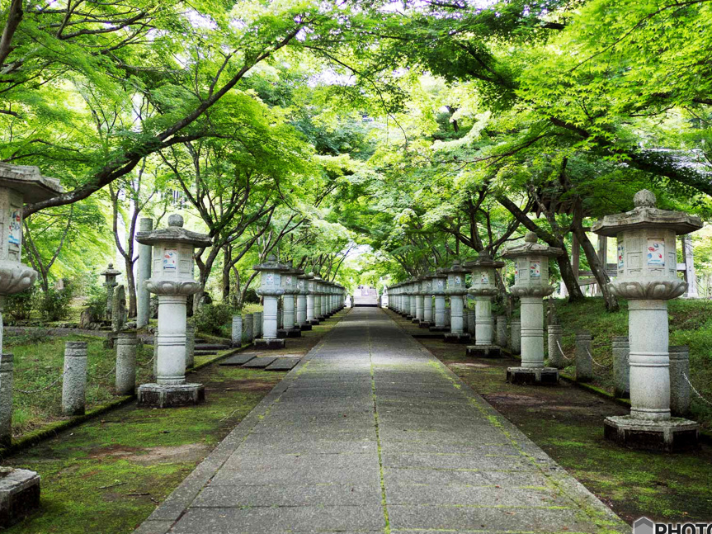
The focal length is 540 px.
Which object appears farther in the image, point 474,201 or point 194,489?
point 474,201

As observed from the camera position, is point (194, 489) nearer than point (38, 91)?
Yes

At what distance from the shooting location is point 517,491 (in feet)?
14.3

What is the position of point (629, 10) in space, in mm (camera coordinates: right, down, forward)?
(3341, -3130, 6642)

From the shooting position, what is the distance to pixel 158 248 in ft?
28.6

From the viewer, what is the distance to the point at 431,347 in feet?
57.8

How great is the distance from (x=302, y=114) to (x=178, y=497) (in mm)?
15288

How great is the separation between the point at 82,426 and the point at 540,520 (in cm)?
556

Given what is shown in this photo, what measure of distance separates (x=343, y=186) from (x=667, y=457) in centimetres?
1504

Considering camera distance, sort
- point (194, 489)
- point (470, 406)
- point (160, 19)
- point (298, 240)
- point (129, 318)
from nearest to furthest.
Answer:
1. point (194, 489)
2. point (470, 406)
3. point (160, 19)
4. point (129, 318)
5. point (298, 240)

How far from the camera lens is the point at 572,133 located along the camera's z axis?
10.3 m

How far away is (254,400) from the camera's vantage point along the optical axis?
8.40m

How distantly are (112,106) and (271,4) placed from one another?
823cm

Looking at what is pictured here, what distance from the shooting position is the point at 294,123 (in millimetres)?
17079

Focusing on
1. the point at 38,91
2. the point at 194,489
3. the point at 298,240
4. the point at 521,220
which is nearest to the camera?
the point at 194,489

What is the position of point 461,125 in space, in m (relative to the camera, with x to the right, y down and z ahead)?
(3.35, -4.47, 17.22)

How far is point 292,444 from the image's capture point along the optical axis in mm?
5644

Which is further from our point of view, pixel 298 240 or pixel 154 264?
pixel 298 240

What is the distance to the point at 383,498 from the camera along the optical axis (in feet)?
13.5

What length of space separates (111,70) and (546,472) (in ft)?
35.0

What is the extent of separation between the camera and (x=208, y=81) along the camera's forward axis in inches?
473

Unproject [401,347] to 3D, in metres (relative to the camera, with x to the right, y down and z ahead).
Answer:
(1.37, 2.44, 16.30)

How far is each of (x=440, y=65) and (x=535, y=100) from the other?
2059 mm
